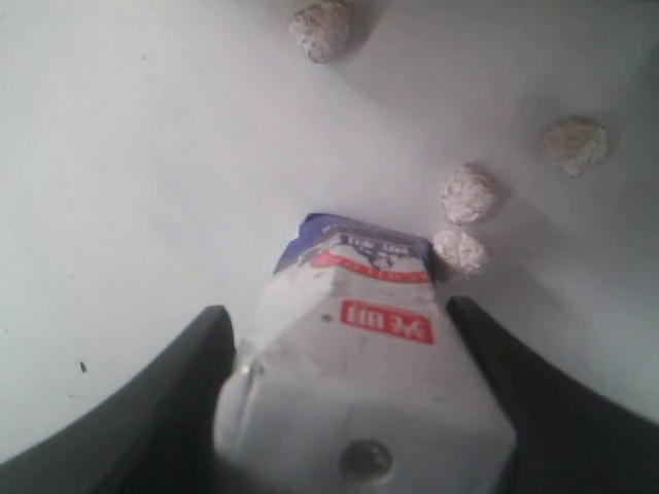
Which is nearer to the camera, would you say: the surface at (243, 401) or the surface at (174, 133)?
the surface at (243, 401)
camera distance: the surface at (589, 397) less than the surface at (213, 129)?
yes
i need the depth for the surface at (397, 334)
3.3 inches
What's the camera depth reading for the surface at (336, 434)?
2.7 inches
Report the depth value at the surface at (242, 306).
7.2 inches
